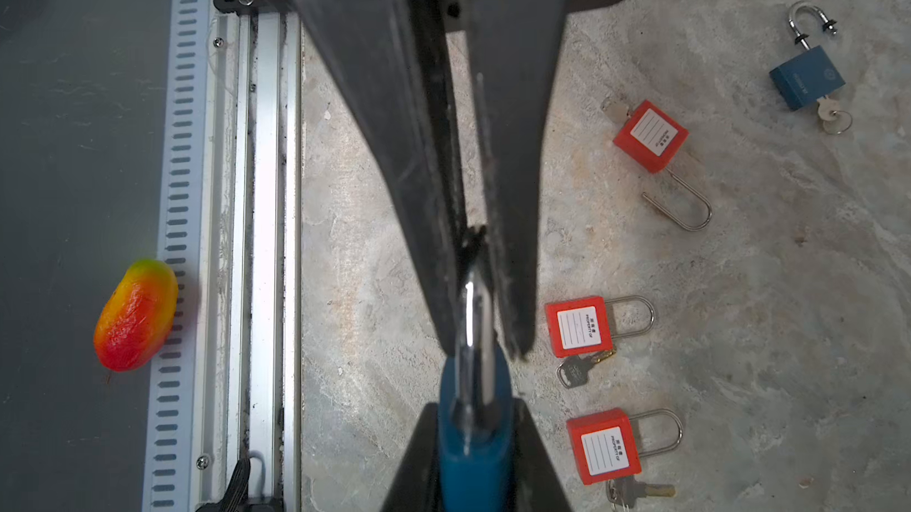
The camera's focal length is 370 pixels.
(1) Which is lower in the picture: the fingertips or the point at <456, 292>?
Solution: In the picture, the fingertips appear lower than the point at <456, 292>.
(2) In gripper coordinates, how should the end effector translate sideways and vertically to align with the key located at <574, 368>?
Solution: The in-plane displacement from the gripper axis to the key located at <574, 368> amounts to 94 millimetres right and 164 millimetres down.
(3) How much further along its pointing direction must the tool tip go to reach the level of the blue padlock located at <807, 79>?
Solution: Still 269 millimetres.
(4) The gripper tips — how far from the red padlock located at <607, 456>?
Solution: Approximately 253 millimetres.
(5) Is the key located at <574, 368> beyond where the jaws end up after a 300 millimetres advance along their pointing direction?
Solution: no
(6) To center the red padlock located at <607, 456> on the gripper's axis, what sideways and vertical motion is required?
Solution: Move the gripper 111 millimetres right and 197 millimetres down.
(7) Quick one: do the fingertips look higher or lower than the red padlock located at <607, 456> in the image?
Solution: The fingertips are higher in the image.
